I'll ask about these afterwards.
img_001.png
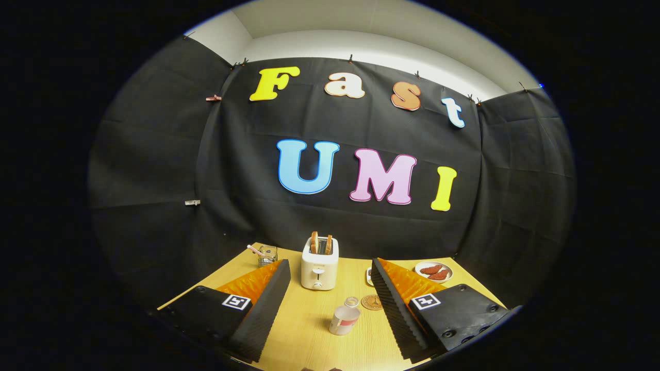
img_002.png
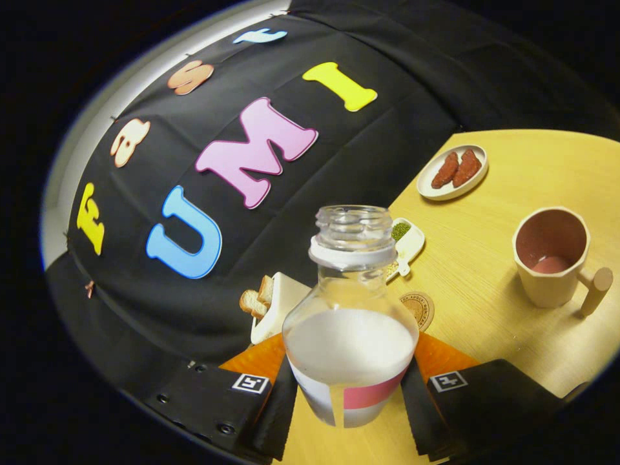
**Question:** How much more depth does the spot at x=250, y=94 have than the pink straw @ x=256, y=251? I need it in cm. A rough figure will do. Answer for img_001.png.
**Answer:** Just about 22cm.

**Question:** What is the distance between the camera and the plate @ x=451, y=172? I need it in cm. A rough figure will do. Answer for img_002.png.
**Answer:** 42cm.

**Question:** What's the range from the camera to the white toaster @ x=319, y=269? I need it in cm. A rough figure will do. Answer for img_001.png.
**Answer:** Around 47cm.

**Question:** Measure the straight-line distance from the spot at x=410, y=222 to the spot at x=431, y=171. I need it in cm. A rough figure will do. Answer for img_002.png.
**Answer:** ~20cm

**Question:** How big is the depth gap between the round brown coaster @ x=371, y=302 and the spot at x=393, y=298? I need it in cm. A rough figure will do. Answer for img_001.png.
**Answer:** By about 35cm.

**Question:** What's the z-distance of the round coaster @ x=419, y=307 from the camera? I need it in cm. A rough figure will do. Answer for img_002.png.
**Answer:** Approximately 28cm.

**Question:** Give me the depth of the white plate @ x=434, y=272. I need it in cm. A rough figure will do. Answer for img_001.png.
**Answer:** 59cm from the camera.

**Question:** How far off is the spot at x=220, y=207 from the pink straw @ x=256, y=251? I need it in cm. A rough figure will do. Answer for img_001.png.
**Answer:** About 46cm apart.

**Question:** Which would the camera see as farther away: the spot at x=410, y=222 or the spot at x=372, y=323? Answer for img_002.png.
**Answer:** Probably the spot at x=410, y=222.

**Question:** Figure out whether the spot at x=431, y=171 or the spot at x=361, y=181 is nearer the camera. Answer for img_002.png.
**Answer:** The spot at x=431, y=171 is nearer.

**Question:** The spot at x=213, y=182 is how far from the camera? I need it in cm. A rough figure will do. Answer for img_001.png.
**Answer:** The depth is 79cm.

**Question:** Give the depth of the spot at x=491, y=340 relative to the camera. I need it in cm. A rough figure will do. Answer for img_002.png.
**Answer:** Around 14cm.

